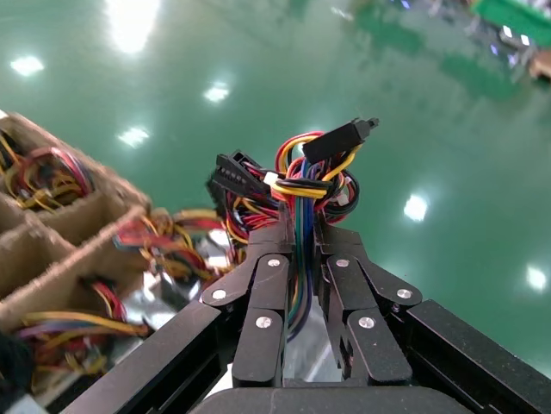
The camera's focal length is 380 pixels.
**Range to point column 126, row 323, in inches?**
about 15.4 in

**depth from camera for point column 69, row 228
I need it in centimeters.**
about 49.4 cm

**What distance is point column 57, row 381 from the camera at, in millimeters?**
about 400 mm

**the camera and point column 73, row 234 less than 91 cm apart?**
yes

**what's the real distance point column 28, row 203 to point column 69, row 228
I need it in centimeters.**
about 5.6 cm

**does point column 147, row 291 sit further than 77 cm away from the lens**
no

